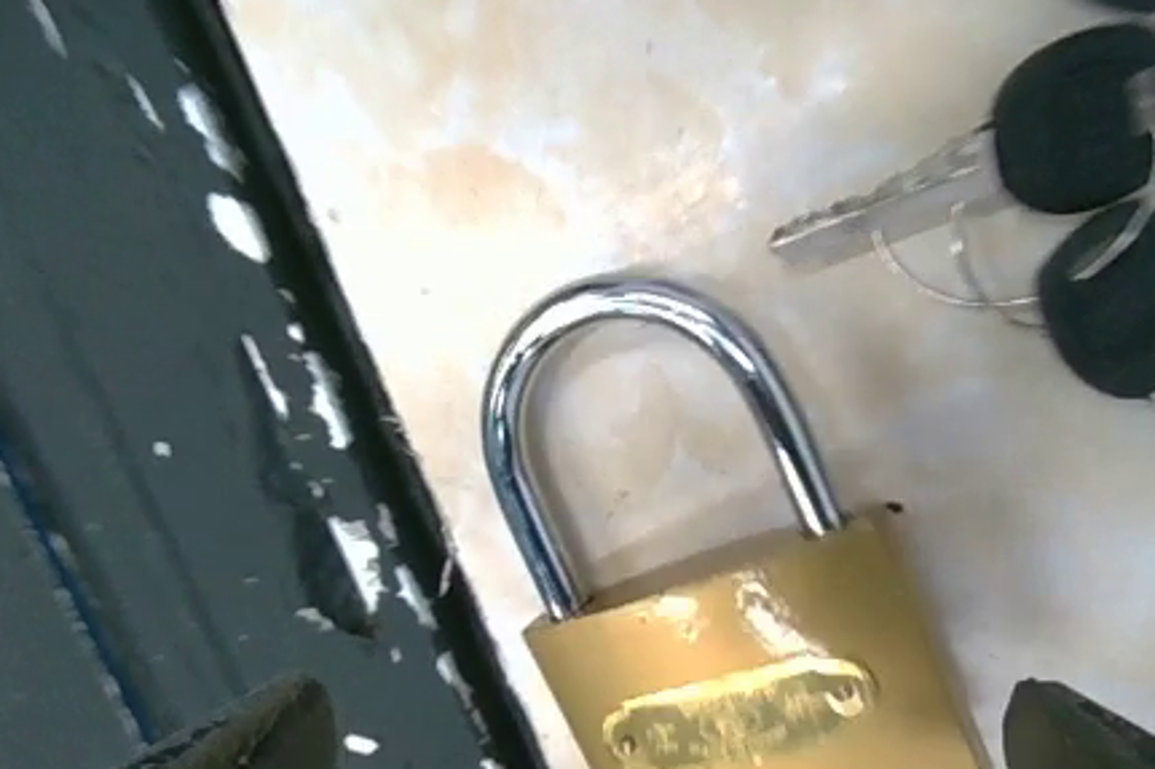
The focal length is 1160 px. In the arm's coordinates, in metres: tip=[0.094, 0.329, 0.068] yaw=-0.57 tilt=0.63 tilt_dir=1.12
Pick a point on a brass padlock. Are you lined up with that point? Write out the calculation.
Brass padlock: at (746, 671)
Where the gripper would land if lowered straight down: (704, 605)
Gap right in the picture ≈ 0.007 m
Gap up in the picture ≈ -0.011 m
Picture right, in the arm's axes = (cos(yaw), sin(yaw)) = (cos(-0.57), sin(-0.57)) = (0.842, -0.540)
Picture up, in the arm's axes = (-sin(yaw), cos(yaw)) = (0.540, 0.842)
Move = gap right × picture right + gap up × picture up = 0.007 × (0.842, -0.540) + (-0.011) × (0.540, 0.842) = (0.000, -0.013) m
New position = tip + move = (0.094, 0.329) + (0.000, -0.013) = (0.094, 0.316) m
Length of the move = √(0.000² + (-0.013)²) = 0.013 m
Lined up (within 0.02 m)? 0.013 < 0.02, so yes
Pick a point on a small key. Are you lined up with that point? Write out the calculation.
Small key: at (1054, 156)
Where the gripper would land if lowered straight down: (704, 605)
Gap right in the picture ≈ 0.051 m
Gap up in the picture ≈ 0.071 m
Picture right, in the arm's axes = (cos(yaw), sin(yaw)) = (cos(-0.57), sin(-0.57)) = (0.842, -0.540)
Picture up, in the arm's axes = (-sin(yaw), cos(yaw)) = (0.540, 0.842)
Move = gap right × picture right + gap up × picture up = 0.051 × (0.842, -0.540) + 0.071 × (0.540, 0.842) = (0.081, 0.032) m
New position = tip + move = (0.094, 0.329) + (0.081, 0.032) = (0.175, 0.361) m
Length of the move = √(0.081² + 0.032²) = 0.087 m
Lined up (within 0.02 m)? 0.087 ≥ 0.02, so no
